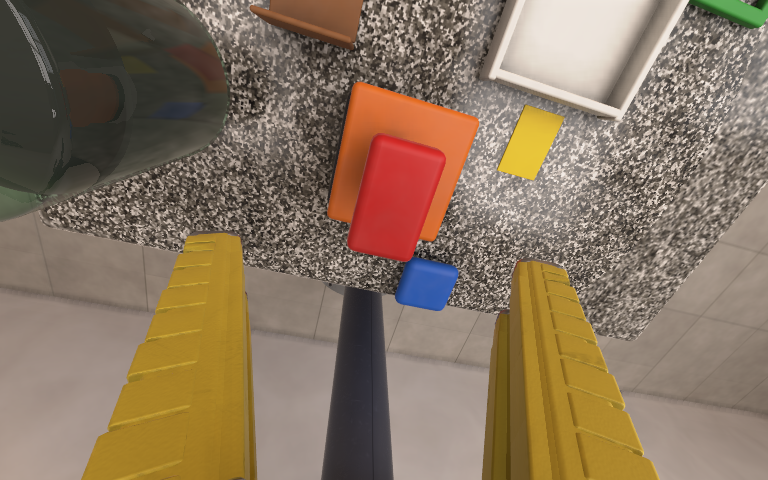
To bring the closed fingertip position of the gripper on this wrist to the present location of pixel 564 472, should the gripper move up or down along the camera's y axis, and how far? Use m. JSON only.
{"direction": "down", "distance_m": 0.023}

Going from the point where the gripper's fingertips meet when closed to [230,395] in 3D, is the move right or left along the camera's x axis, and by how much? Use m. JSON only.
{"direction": "left", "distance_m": 0.030}

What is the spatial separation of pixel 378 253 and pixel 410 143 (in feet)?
0.31

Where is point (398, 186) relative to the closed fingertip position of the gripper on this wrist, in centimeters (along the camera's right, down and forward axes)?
(1.4, -6.2, 8.6)

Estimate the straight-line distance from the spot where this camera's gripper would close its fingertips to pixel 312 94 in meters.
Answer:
0.32

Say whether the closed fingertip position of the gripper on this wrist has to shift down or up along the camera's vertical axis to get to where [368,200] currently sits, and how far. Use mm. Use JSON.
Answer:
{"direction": "up", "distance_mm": 52}

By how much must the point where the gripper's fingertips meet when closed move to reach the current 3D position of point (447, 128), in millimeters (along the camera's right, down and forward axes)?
(75, -148, 196)

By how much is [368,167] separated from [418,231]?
0.07 metres

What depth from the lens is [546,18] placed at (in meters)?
0.35

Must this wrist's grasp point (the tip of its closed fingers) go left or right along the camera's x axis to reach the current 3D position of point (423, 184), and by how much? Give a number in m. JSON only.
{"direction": "right", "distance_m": 0.033}

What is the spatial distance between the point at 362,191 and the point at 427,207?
5.4 centimetres

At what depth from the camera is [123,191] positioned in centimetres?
42.2

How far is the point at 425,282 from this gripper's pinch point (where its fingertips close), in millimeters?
345

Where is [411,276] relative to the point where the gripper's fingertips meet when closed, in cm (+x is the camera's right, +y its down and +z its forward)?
(4.6, 3.7, 32.9)

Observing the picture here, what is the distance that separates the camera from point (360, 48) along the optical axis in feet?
1.18

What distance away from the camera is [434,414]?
1.54 m

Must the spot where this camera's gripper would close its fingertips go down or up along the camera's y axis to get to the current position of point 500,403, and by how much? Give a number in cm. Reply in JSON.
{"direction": "down", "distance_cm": 3.5}

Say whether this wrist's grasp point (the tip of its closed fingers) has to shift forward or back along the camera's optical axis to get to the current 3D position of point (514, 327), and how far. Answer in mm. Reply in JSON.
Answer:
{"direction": "back", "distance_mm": 41}

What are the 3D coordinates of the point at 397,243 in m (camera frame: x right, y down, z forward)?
(0.011, 0.003, 0.253)

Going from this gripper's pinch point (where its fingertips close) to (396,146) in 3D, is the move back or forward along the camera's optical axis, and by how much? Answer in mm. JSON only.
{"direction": "forward", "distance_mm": 74}
